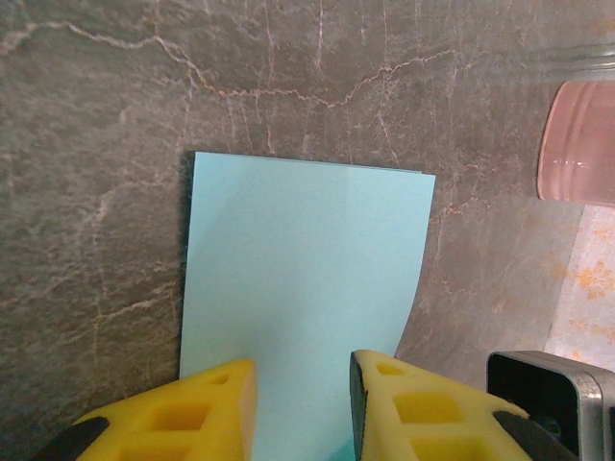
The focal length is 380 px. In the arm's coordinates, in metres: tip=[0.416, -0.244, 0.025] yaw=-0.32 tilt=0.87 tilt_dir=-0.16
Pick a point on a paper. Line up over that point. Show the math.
Paper: pixel (306, 249)
Going straight down, the gripper lands at: (276, 353)
Offset right in the picture: about 0.011 m
Offset up in the picture: about 0.026 m
Picture right, in the arm's axes = (cos(yaw), sin(yaw)) = (cos(-0.32), sin(-0.32)) = (0.949, -0.315)
Picture up, in the arm's axes = (-sin(yaw), cos(yaw)) = (0.315, 0.949)
Move = offset right * picture right + offset up * picture up = 0.011 * (0.949, -0.315) + 0.026 * (0.315, 0.949) = (0.019, 0.021) m
New position = tip + move = (0.416, -0.244) + (0.019, 0.021) = (0.435, -0.223) m
Length of the move = sqrt(0.019^2 + 0.021^2) = 0.028 m
Lined up before moving (within 0.02 m)? 0.028 >= 0.02, so no
